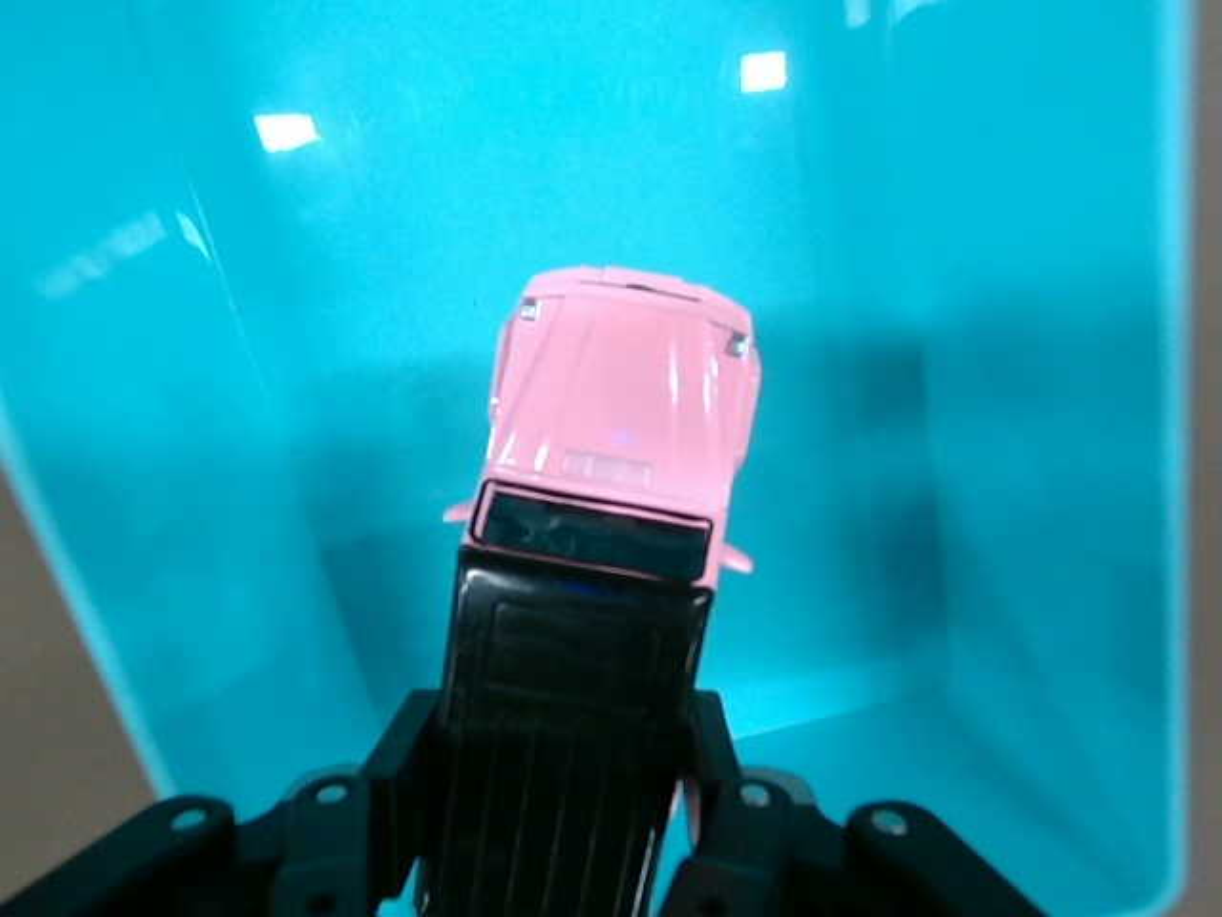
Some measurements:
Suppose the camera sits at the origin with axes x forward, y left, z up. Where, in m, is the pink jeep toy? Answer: 0.129, -0.002, 0.014
